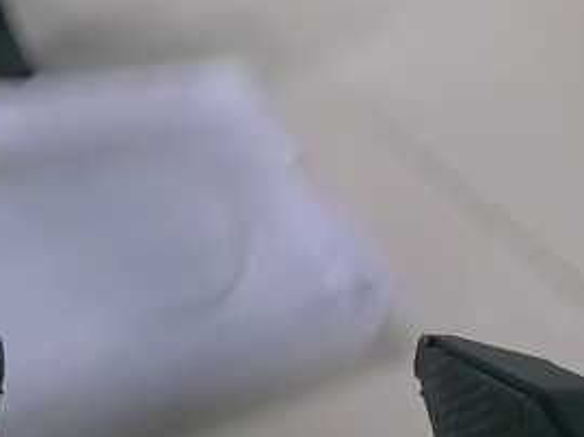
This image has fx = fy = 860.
Which is further into the scene, the point at (195, 403) or the point at (249, 182)?
=> the point at (249, 182)
I'm trying to figure out if the point at (148, 290) or the point at (189, 167) is closer to the camera. Which?
=> the point at (148, 290)
Estimate the distance between the camera and the point at (202, 262). Roughly is fine.
=> 10 inches
Please tell me the depth of the point at (455, 420) as seen from the camera. Roughly is fine.
=> 4 inches
